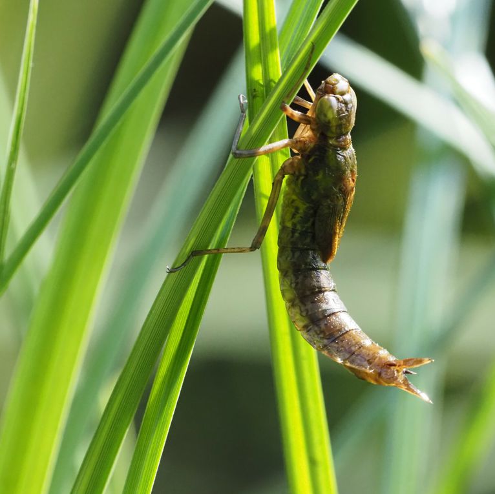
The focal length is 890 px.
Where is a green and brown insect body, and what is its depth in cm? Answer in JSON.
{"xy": [320, 234], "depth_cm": 9.9}
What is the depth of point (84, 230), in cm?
7.5
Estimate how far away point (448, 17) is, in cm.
11.1
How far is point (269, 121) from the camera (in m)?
0.070
